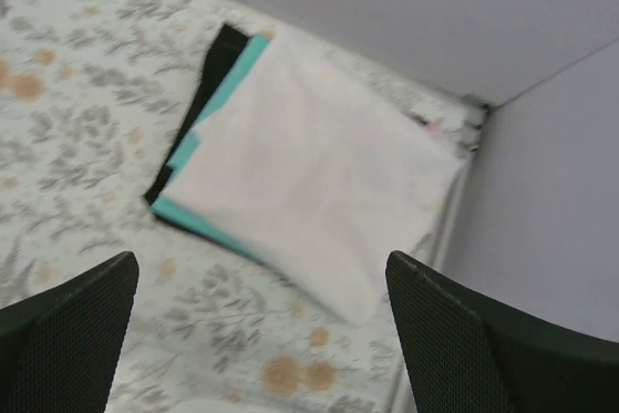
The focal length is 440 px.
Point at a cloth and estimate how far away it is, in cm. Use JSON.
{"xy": [310, 169], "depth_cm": 40.4}
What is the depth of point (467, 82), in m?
0.516
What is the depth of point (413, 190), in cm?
42.2
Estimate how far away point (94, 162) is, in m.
0.441
